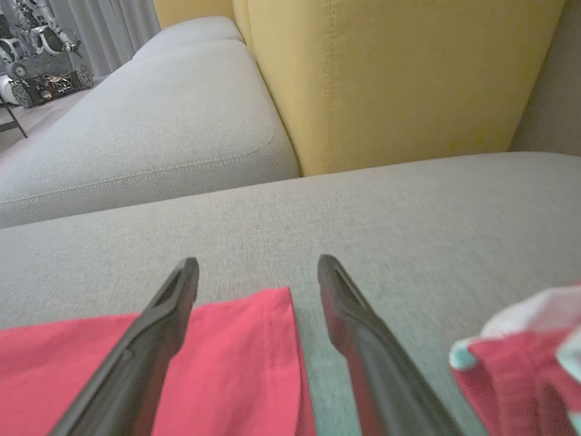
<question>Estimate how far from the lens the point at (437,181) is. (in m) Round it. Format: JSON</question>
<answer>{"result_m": 0.30}</answer>
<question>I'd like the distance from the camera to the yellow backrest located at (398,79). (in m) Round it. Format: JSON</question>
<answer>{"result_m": 0.38}</answer>
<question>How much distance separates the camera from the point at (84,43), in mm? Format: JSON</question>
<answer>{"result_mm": 2852}</answer>
